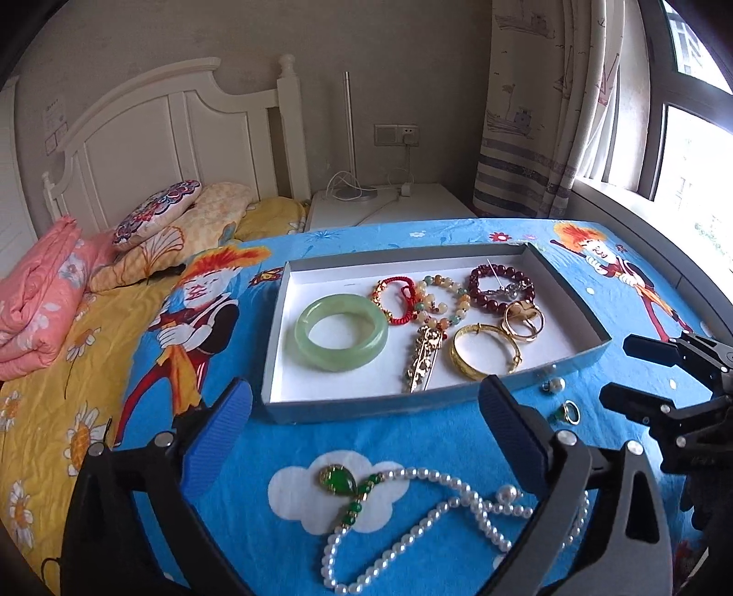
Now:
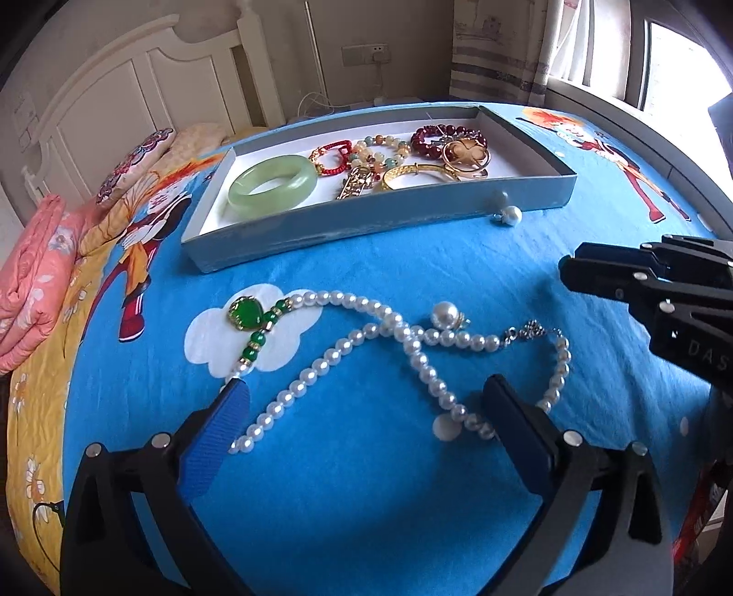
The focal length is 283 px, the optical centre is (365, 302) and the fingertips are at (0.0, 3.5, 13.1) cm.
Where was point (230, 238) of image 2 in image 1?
[317, 406]
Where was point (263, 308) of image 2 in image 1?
[354, 478]
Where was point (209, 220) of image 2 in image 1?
[277, 362]
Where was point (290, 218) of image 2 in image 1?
[377, 400]
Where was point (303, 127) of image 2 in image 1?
[363, 254]
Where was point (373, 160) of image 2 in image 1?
[438, 311]
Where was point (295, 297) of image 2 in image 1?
[387, 472]
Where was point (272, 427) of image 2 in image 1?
[378, 576]
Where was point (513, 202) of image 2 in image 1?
[560, 373]
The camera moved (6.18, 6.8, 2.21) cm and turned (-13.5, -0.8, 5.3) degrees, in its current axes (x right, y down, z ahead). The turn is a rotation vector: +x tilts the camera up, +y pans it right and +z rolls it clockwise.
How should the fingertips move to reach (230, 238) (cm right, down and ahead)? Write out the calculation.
Match in image 1: (317, 406)
Lens distortion: too large to triangulate
Depth by eye: about 15.8 cm
Right of the camera: about -8.4 cm
Down from the camera: about -4.0 cm
From the fingertips = (right, down, depth) - fingertips = (-8.4, -4.0, 15.8) - (0.0, 3.5, 13.1) = (-8.4, -7.5, 2.7) cm
Between the fingers? no
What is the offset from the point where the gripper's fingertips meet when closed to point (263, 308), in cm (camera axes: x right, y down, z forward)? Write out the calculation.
Match in image 1: (354, 478)
Lens distortion: large, but it has little effect on this depth
Corrected for the turn = (354, 478) rotated by (13.5, 0.8, -5.3) degrees = (371, 396)
Shift in x = 371 - 263 = 108 px
Pixels from centre = 371 - 365 = 6 px
Depth = (focal length * move right - pixels from centre * move ahead) / shift = (283 * 6.18 - 6 * 2.21) / 108 = (1748.94 - 13.26) / 108 = 1735.68 / 108 = 16.1 cm
Right of the camera: about -6.1 cm
Down from the camera: about 0.4 cm
From the fingertips = (right, down, depth) - fingertips = (-6.1, 0.4, 16.1) - (0.0, 3.5, 13.1) = (-6.1, -3.1, 3.0) cm
Between the fingers? no
